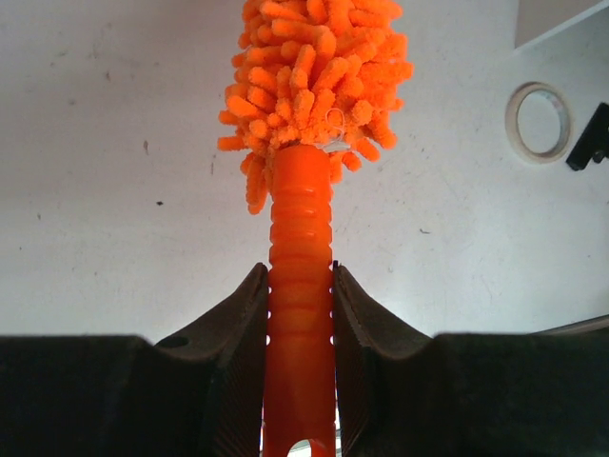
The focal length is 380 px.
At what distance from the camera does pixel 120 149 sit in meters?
0.304

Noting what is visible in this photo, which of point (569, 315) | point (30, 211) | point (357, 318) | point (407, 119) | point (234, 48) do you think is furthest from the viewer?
point (569, 315)

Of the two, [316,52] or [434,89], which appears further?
[434,89]

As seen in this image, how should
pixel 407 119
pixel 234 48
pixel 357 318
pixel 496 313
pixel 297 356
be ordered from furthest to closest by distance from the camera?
pixel 496 313
pixel 407 119
pixel 234 48
pixel 297 356
pixel 357 318

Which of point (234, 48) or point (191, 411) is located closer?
point (191, 411)

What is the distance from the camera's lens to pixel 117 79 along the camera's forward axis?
30.4 centimetres

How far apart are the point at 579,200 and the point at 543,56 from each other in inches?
7.04

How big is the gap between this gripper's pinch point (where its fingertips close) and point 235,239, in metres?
0.193

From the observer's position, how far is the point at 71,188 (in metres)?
0.294

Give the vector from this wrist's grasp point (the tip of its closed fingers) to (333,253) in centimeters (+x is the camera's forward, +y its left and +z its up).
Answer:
(21.1, -2.9, -0.7)

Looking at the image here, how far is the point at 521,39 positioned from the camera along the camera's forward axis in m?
0.419

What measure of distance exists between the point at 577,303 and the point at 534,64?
0.963 ft

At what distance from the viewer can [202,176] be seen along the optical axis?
324mm

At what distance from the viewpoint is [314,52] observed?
0.144 m

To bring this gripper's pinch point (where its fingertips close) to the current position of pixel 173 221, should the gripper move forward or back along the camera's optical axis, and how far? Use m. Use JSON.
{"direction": "forward", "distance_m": 0.168}

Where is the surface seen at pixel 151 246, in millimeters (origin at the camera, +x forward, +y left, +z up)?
(312, 128, -15)

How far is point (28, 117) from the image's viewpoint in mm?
285

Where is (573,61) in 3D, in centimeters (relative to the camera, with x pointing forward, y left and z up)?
(45.3, -32.9, 20.4)

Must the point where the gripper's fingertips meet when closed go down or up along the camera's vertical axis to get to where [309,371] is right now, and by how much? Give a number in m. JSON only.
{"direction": "down", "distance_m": 0.027}

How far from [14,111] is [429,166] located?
0.370 metres

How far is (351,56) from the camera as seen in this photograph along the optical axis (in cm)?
14.2

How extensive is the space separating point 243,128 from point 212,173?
174mm

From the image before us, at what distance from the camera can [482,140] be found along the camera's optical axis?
1.355 feet

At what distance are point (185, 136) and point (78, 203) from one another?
0.100 metres

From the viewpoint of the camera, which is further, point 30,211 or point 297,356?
point 30,211

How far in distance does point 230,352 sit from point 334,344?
2.47 inches

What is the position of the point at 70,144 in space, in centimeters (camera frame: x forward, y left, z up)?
(29.4, 18.6, 6.6)
